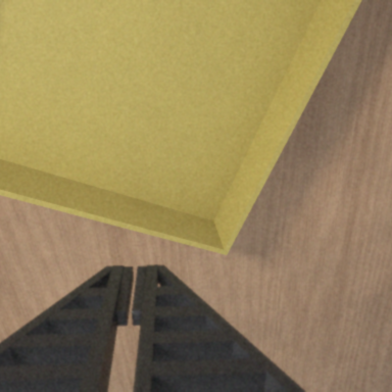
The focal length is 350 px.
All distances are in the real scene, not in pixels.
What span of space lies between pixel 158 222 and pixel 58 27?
0.129m

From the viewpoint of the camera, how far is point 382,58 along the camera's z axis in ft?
0.752

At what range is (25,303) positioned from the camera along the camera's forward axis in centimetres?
27.9

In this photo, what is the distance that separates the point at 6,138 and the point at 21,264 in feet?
0.330

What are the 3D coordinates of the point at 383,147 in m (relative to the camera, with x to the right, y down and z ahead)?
(0.136, -0.035, 0.259)

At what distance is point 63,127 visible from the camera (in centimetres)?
21.7

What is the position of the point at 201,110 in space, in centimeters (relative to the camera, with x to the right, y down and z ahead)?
(0.4, -5.5, 22.5)

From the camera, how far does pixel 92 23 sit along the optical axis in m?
0.193

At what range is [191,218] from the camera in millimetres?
252

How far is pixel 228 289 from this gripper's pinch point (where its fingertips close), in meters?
0.222

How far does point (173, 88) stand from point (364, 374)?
0.367 m

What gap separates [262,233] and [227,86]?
0.394 feet

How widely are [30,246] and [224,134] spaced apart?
6.48 inches

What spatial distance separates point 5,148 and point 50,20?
3.26 inches

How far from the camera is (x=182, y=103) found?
221mm

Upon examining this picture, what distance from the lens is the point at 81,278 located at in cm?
27.5

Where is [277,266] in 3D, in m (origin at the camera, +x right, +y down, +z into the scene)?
(0.068, 0.060, 0.298)

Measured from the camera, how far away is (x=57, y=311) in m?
0.075

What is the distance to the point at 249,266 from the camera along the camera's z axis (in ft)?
0.963
